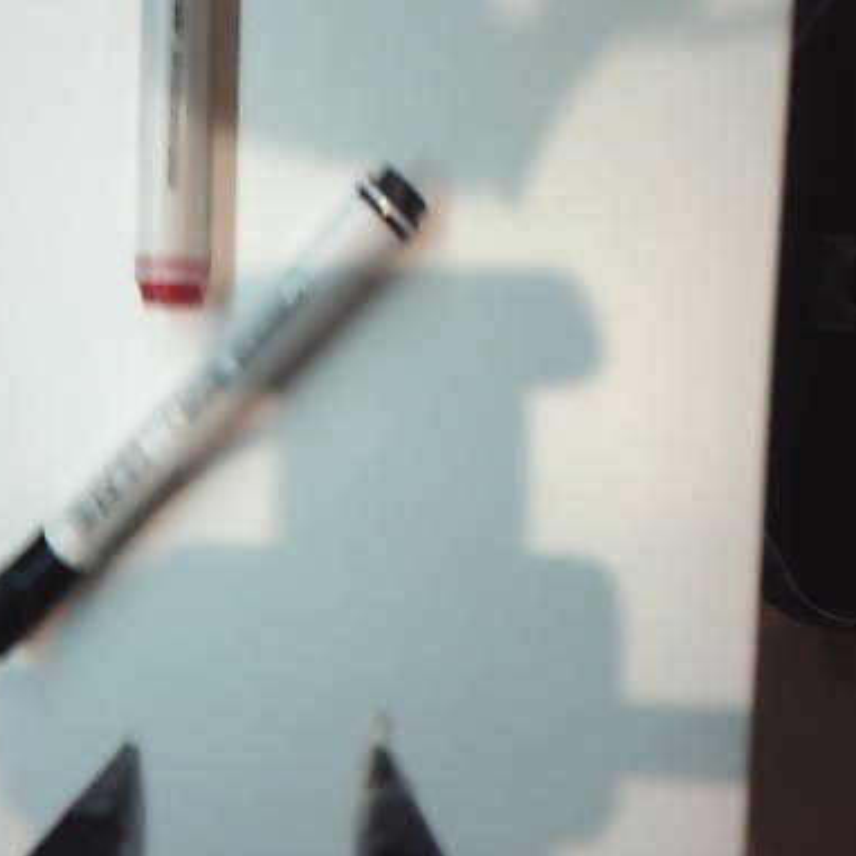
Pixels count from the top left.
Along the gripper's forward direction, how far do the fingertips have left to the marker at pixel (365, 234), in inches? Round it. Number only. 6
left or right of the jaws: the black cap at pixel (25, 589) left
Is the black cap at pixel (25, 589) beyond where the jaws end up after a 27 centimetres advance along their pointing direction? no
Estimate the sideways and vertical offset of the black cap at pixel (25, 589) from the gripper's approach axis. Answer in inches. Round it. left 3; down 3
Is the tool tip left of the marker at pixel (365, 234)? yes
